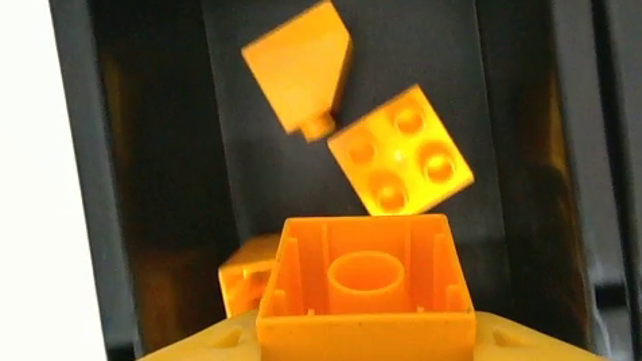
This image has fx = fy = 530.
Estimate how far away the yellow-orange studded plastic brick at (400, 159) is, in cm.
15.4
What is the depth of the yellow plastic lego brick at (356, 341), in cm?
7.8
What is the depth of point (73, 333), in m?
0.206
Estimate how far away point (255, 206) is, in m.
0.196
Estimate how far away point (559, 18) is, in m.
0.113
